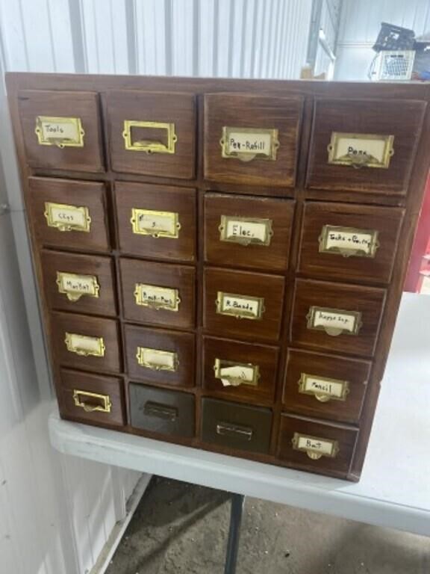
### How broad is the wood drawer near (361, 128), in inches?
5 in

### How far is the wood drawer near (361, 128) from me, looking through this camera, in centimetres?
75 cm

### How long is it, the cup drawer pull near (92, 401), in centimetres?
7 cm

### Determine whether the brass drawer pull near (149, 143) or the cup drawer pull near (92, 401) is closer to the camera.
The brass drawer pull

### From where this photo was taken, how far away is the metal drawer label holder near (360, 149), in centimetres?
77 cm

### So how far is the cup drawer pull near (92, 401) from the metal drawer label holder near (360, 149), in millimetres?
616 mm

